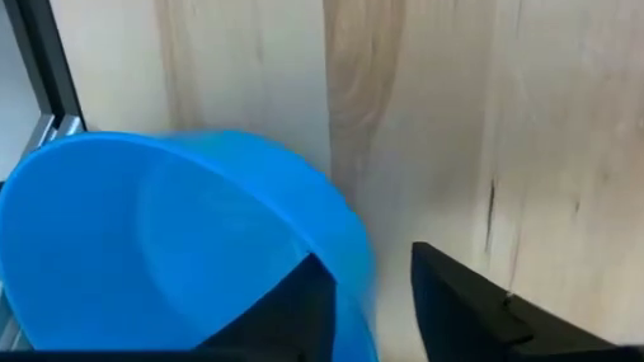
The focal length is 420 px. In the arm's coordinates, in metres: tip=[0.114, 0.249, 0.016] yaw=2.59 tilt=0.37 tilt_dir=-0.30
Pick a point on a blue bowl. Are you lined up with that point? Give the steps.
Blue bowl: at (168, 248)
Going straight down, the gripper lands at: (406, 221)
Offset right in the picture ≈ -0.090 m
Offset up in the picture ≈ -0.025 m
Picture right, in the arm's axes = (cos(yaw), sin(yaw)) = (cos(2.59), sin(2.59)) = (-0.852, 0.524)
Picture up, in the arm's axes = (-sin(yaw), cos(yaw)) = (-0.524, -0.852)
Move = offset right × picture right + offset up × picture up = -0.090 × (-0.852, 0.524) + (-0.025) × (-0.524, -0.852) = (0.090, -0.026) m
Goal = tip + move = (0.114, 0.249) + (0.090, -0.026) = (0.204, 0.223) m
Length of the move = √(0.090² + (-0.026)²) = 0.094 m
Lined up (within 0.02 m)? 0.094 ≥ 0.02, so no
